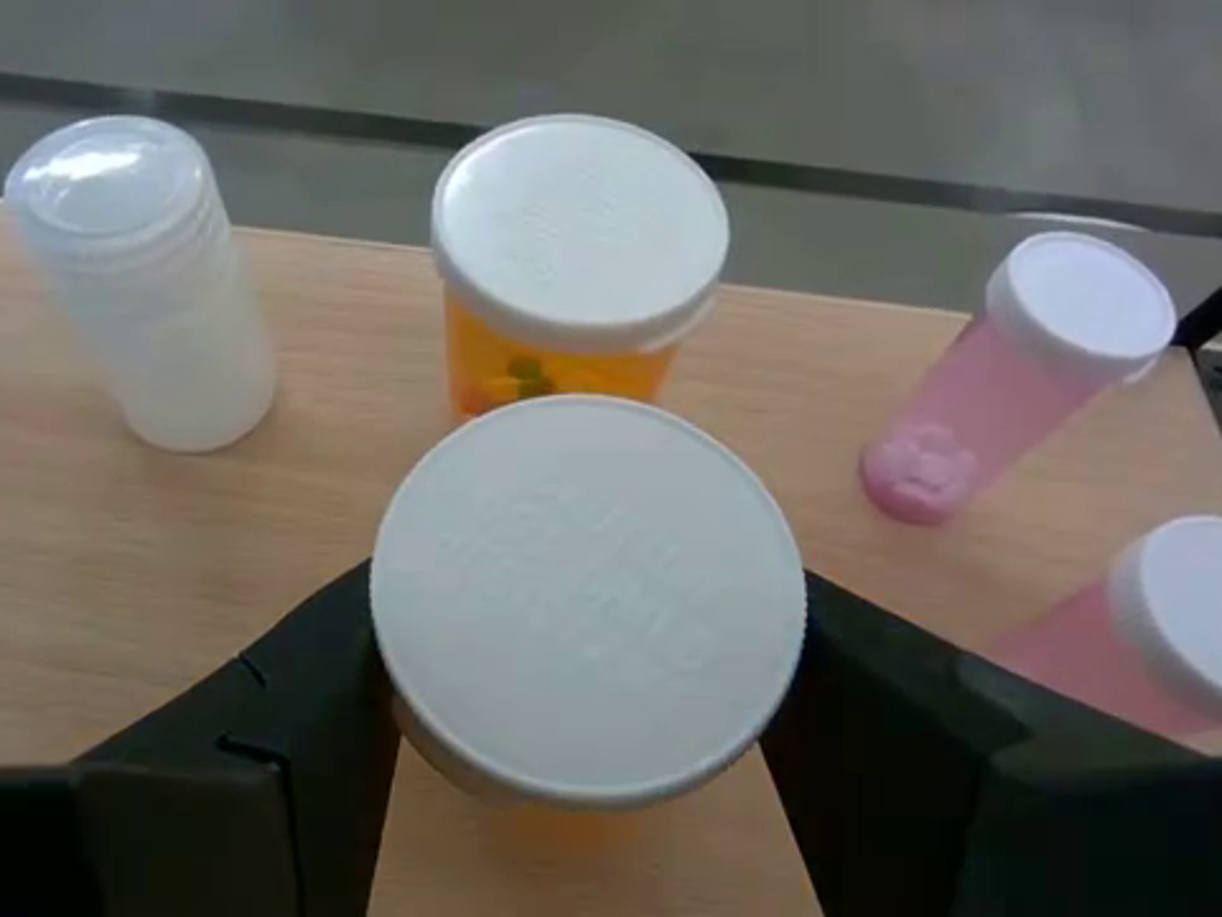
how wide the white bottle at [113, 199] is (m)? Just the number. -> 0.029
